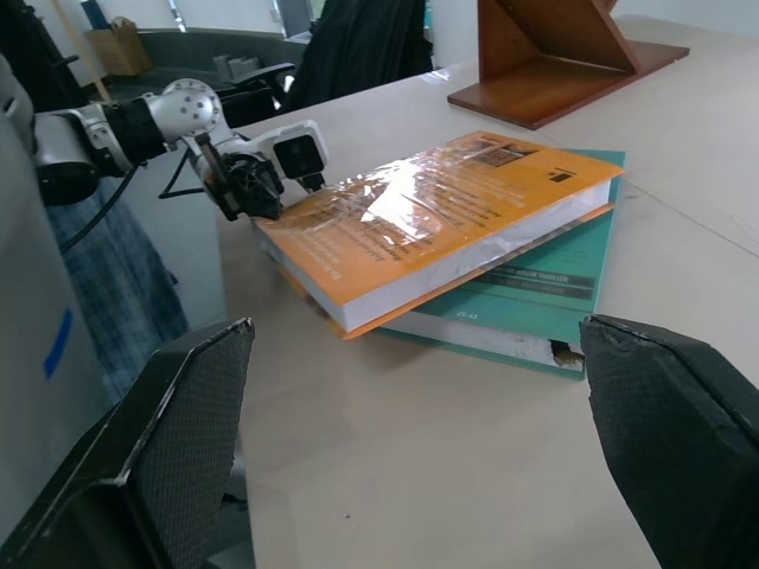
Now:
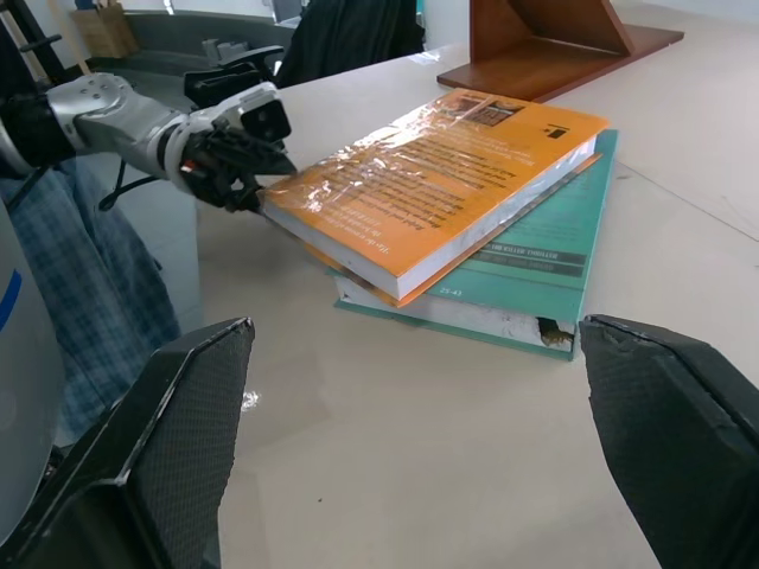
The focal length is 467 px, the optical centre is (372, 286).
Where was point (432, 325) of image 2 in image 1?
[450, 346]
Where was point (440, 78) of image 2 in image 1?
[450, 98]
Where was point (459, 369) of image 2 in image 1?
[476, 389]
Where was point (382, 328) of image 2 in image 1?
[401, 349]
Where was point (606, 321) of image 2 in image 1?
on the gripper
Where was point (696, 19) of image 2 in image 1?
[701, 34]
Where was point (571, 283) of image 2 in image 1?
[581, 306]
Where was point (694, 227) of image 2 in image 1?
[700, 247]
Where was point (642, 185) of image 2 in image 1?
[649, 205]
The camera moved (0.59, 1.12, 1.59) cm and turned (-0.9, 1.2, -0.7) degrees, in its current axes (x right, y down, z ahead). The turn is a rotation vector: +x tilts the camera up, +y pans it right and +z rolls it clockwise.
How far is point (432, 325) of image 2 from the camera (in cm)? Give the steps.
Match in image 1: (450, 346)
Lens distortion: small
Corrected for the turn = (450, 346) rotated by (0.9, -1.2, 0.7) degrees = (439, 339)
Shift in y = 339 - 325 = 14 px
Pixels from centre = 339 - 286 = 53 px
Depth = (focal length × move down - pixels from centre × move ahead) / shift = (467 × 1.12 - 53 × 1.59) / 14 = (523.04 - 84.27) / 14 = 438.77 / 14 = 31.3 cm
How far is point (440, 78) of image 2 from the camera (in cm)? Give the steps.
Match in image 1: (450, 98)
Lens distortion: small
Corrected for the turn = (450, 98) rotated by (0.9, -1.2, 0.7) degrees = (443, 91)
Shift in y = 91 - 78 = 13 px
Pixels from centre = 91 - 286 = -195 px
Depth = (focal length × move down - pixels from centre × move ahead) / shift = (467 × 1.12 - (-195) × 1.59) / 13 = (523.04 - (-310.05)) / 13 = 833.09 / 13 = 64.1 cm
